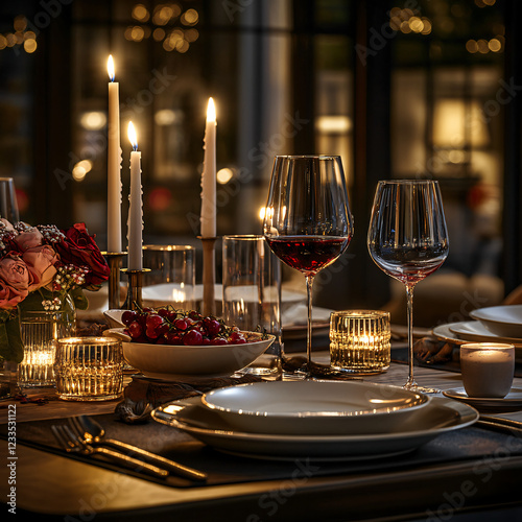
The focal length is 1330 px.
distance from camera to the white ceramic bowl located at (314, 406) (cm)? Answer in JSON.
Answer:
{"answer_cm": 122.2}
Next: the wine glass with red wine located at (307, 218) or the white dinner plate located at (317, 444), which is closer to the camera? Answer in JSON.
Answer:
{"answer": "white dinner plate"}
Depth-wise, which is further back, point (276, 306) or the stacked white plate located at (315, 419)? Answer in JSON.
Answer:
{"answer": "point (276, 306)"}
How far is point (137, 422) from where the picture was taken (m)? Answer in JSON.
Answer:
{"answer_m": 1.231}
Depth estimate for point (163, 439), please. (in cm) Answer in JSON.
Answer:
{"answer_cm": 117.5}
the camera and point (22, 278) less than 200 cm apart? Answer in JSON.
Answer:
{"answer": true}
